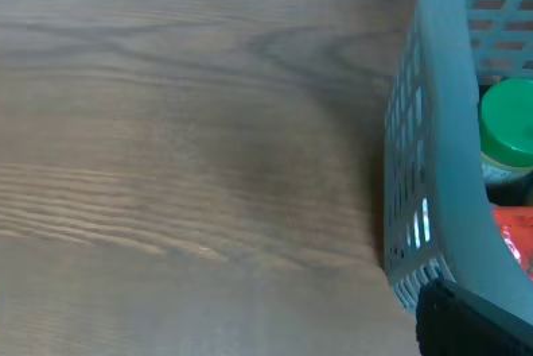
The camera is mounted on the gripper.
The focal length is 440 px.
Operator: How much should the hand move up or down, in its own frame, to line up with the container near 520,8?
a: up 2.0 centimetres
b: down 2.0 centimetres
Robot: a
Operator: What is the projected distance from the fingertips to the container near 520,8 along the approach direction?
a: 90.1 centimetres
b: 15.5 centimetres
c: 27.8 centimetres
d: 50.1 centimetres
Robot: c
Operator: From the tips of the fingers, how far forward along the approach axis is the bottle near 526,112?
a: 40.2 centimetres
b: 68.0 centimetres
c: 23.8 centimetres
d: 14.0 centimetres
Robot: c
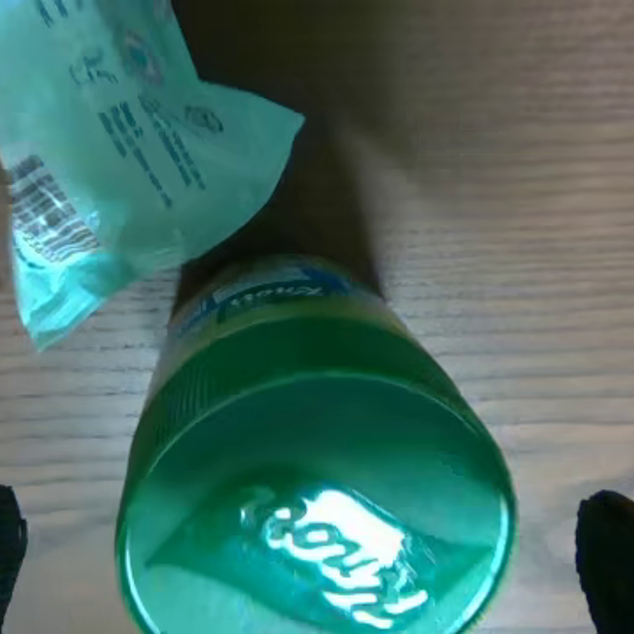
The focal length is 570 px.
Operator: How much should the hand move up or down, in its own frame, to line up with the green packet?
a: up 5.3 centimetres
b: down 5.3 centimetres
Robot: a
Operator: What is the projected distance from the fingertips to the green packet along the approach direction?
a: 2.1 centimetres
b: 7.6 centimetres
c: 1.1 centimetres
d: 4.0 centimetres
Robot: d
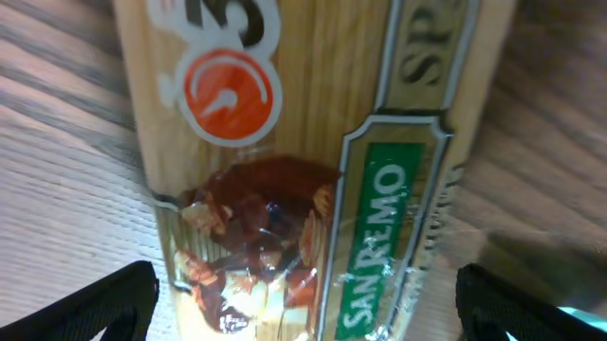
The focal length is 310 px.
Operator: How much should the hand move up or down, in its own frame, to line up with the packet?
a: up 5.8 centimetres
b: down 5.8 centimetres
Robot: a
